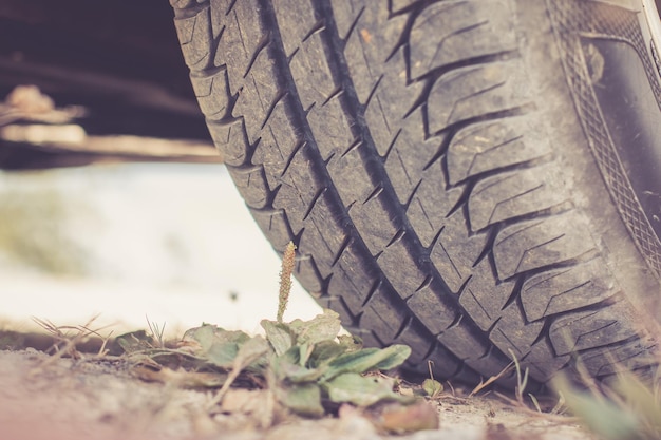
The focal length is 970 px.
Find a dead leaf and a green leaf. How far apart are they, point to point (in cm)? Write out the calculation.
Dead leaf: at (409, 418), depth ~ 47.8 cm
Green leaf: at (367, 360), depth ~ 52.8 cm
Gap in the image plane ~ 2.8 cm
Depth gap = 52.8 - 47.8 = 5.0 cm
Total distance = sqrt(gap in the image plane**2 + depth gap**2) = sqrt(2.8**2 + 5.0**2) = 5.7 cm
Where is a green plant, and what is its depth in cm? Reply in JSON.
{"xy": [275, 360], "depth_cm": 51.4}
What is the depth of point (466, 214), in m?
0.543
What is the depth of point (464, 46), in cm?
50.5
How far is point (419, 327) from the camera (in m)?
0.632
